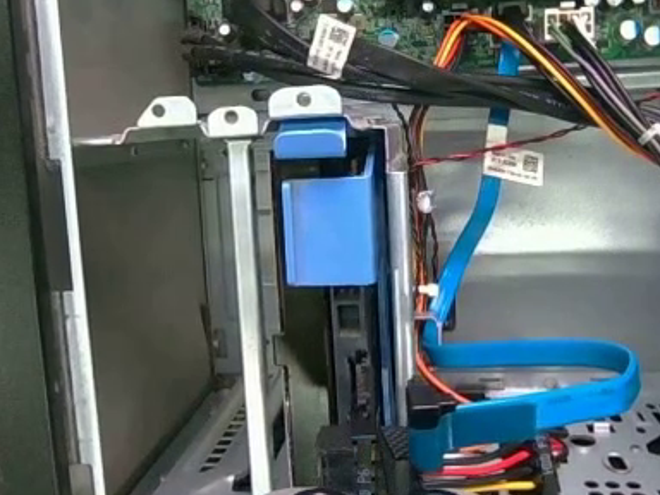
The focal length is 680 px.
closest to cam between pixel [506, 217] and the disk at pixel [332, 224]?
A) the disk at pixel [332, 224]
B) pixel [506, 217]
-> A
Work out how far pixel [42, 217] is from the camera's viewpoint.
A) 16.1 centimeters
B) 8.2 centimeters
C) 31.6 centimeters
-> A
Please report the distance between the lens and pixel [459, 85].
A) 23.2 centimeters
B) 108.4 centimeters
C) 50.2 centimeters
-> A
